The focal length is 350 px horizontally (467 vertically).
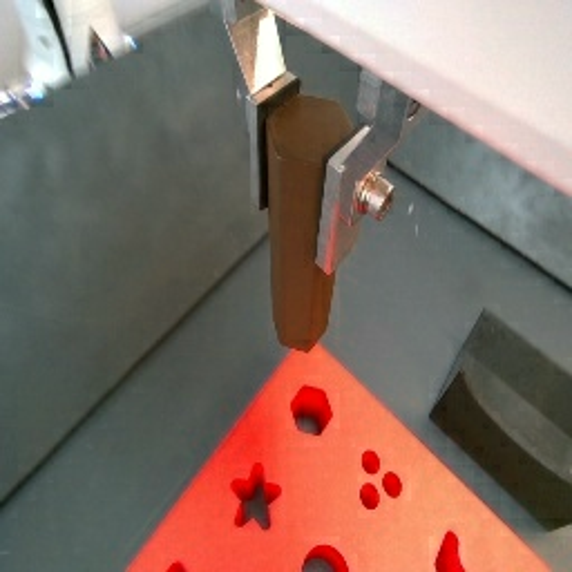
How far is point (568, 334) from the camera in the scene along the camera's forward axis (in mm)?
403

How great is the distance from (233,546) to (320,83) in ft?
1.468

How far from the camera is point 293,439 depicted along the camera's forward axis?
28.7 centimetres

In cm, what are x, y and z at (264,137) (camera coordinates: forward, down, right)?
(13.6, -4.4, -0.6)

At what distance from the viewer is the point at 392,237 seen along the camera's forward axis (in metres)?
0.466

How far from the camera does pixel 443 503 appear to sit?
0.266 meters

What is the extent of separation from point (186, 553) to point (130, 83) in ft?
1.073

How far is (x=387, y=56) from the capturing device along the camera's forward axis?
0.074m

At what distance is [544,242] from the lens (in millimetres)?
431

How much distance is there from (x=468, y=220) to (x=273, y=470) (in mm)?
387

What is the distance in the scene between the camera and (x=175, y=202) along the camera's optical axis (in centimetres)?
38.4

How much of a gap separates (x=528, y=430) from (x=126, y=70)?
0.481 metres

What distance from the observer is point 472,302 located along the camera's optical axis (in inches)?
16.50

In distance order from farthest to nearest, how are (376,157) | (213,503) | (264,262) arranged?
(264,262), (213,503), (376,157)

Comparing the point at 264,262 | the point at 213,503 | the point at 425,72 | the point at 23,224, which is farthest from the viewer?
the point at 264,262

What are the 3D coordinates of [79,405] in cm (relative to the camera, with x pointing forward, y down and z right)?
(33.1, 8.4, -19.1)

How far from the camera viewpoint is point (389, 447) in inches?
11.22

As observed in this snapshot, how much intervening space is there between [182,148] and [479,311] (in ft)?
1.223

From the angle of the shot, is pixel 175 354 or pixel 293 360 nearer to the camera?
pixel 293 360

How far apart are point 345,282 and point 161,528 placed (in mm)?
278

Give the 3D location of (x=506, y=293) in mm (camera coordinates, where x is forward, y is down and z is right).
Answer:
(428, 5, 280)

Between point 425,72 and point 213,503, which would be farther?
point 213,503

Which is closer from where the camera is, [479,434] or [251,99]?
[251,99]
